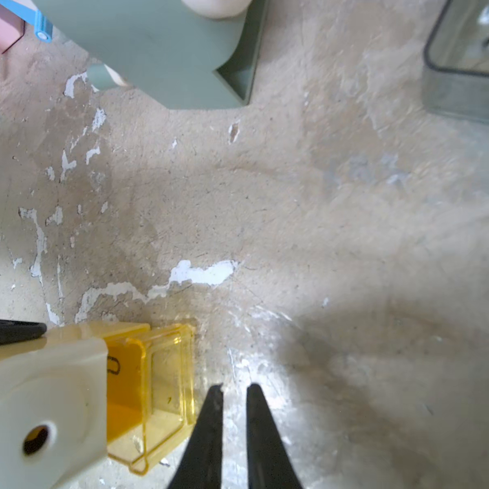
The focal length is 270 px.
Query: Where is the translucent amber plastic tray at (168, 381) left-right relative to the gripper fingers, and how far (centimeters)? Number only. Use signs: + is left.
Result: +3.2
